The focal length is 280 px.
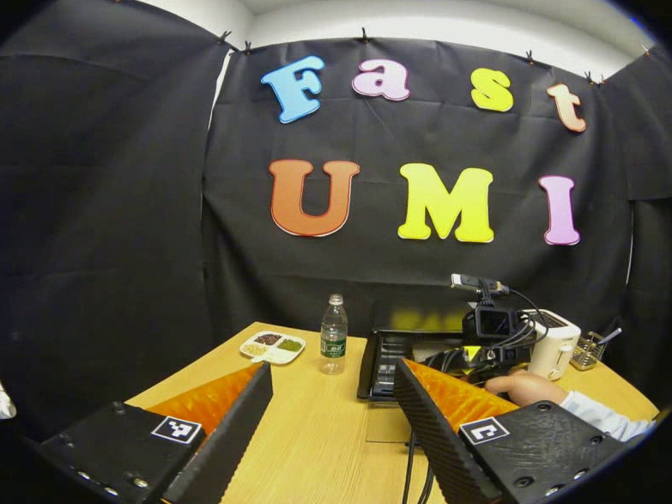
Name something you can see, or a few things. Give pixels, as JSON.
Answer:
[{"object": "wooden table", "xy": [316, 456]}]

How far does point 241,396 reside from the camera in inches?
3.91

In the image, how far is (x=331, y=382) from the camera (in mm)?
548

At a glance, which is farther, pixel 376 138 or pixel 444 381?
pixel 376 138

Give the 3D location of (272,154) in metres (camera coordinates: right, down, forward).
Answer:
(-0.231, -0.399, 0.922)

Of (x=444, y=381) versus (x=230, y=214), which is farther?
(x=230, y=214)

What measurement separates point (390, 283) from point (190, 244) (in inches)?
27.60

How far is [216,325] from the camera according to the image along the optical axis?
99.1 cm

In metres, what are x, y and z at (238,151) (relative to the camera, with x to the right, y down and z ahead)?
(-0.365, -0.422, 0.913)

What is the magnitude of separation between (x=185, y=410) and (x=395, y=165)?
936 millimetres

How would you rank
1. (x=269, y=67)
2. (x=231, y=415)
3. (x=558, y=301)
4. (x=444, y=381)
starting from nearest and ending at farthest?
(x=231, y=415) → (x=444, y=381) → (x=558, y=301) → (x=269, y=67)

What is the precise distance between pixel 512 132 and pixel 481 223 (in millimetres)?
443

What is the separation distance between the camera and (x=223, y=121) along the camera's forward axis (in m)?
0.899

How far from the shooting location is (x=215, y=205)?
92.3 centimetres

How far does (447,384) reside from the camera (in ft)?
0.360

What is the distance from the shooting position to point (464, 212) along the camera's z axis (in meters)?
0.844

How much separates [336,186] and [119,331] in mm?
896

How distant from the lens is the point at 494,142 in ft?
2.678
